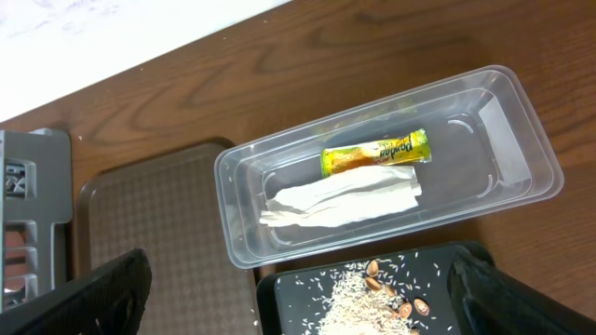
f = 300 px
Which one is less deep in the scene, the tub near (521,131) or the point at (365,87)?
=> the tub near (521,131)
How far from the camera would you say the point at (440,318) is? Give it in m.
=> 0.344 m
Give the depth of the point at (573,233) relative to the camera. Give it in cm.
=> 32.4 cm
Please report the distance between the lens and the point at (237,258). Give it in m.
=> 0.324 m
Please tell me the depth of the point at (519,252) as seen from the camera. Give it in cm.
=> 33.5 cm
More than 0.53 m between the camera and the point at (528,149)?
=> no
